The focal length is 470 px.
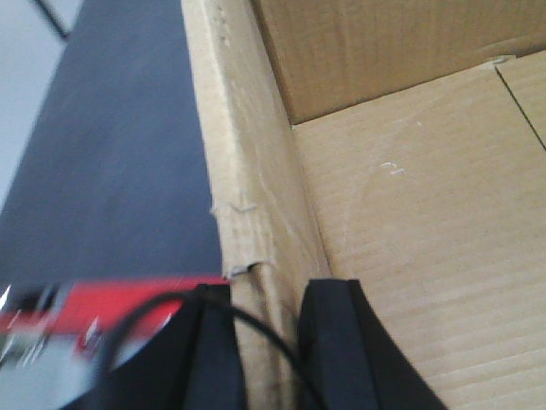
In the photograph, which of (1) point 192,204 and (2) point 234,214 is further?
(1) point 192,204

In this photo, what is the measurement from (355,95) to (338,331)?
0.268m

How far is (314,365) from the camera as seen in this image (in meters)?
0.082

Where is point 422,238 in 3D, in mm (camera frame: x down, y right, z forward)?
(20, 92, 292)

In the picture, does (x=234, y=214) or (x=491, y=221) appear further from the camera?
(x=491, y=221)

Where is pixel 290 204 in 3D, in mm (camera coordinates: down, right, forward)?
(0, 6, 164)

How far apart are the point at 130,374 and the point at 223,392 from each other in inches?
0.59

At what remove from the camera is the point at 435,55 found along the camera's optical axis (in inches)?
12.38

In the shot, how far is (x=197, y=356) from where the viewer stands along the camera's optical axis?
0.084 m

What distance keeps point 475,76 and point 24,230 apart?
556 millimetres

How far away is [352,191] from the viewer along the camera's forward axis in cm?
31.1

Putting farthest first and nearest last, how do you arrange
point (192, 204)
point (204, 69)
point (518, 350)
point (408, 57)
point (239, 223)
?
1. point (192, 204)
2. point (408, 57)
3. point (518, 350)
4. point (204, 69)
5. point (239, 223)

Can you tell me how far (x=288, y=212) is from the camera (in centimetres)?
14.9

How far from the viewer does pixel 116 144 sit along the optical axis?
654 millimetres

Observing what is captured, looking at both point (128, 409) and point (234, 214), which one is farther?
point (234, 214)

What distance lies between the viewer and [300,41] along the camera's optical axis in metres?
0.281

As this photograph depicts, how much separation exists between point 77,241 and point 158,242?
4.44 inches

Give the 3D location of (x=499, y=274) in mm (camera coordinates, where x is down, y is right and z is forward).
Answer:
(40, 130, 277)

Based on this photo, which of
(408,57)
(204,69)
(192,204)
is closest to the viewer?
(204,69)

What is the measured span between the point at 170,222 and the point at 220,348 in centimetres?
48.3

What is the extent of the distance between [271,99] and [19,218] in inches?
20.87

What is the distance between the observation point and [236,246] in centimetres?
10.0

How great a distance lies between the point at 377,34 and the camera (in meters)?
0.288
